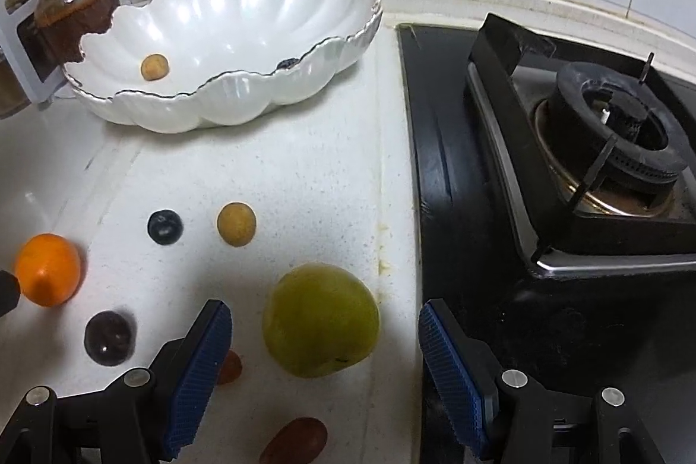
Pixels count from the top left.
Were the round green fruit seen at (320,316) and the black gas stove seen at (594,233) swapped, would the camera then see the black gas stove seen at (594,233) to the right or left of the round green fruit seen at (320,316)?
left
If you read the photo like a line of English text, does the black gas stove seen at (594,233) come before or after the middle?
after
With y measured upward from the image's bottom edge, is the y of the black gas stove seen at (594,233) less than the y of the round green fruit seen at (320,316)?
no
